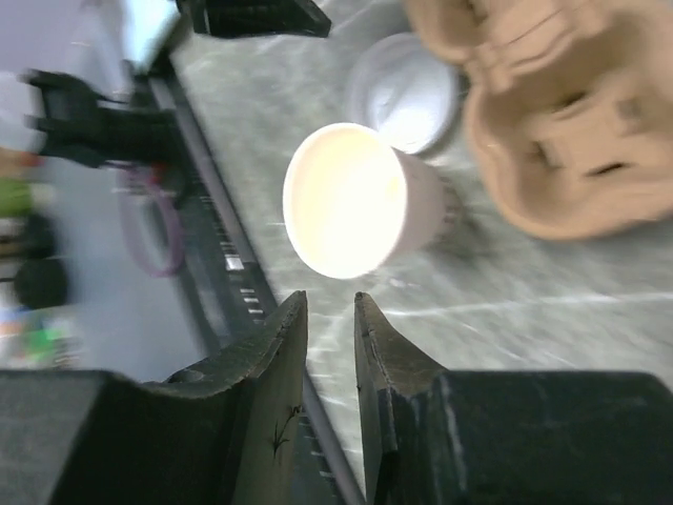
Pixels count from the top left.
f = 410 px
What's the straight distance from the surface at column 126, row 314 over to the surface at column 627, row 102?

approximately 66 cm

What's the depth to the surface at column 126, row 314?

approximately 63 cm

Which object lies further away from the lens, the surface at column 597, row 229 or the surface at column 376, row 119?

the surface at column 376, row 119

Along the viewing direction, how far away is the surface at column 190, row 31?

approximately 50 cm

